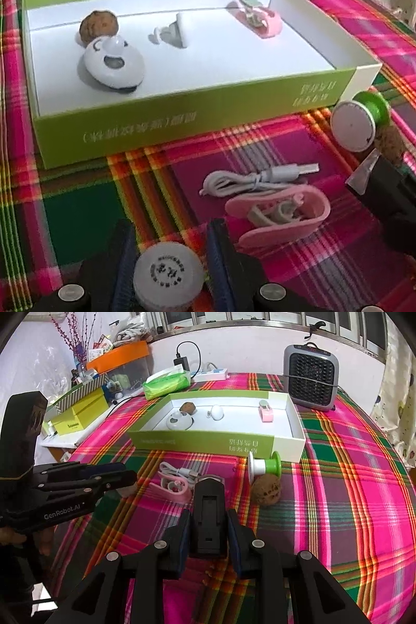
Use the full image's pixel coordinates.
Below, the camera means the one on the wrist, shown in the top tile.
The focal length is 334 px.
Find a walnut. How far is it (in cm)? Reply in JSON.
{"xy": [99, 26], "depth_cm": 21.8}
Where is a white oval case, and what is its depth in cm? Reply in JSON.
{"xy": [111, 66], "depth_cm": 19.4}
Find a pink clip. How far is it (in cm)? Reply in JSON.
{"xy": [257, 17], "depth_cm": 26.9}
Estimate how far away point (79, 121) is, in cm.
14.5
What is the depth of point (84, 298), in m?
0.076
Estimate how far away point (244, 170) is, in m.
0.179
